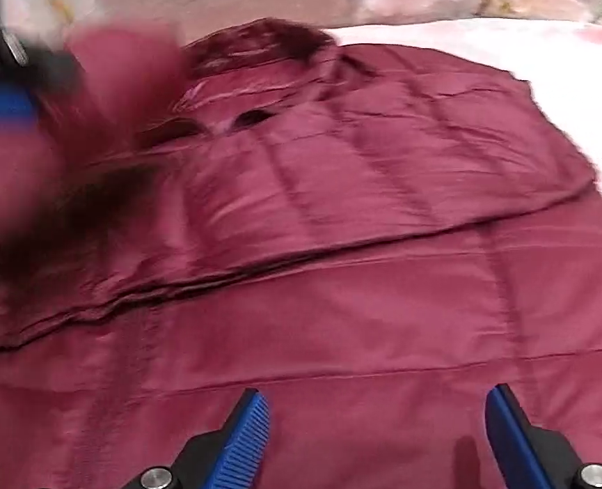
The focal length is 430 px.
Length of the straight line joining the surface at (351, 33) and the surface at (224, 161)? 12.2 inches
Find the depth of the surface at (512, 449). 3.1 inches
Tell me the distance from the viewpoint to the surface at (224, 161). 11.3 inches
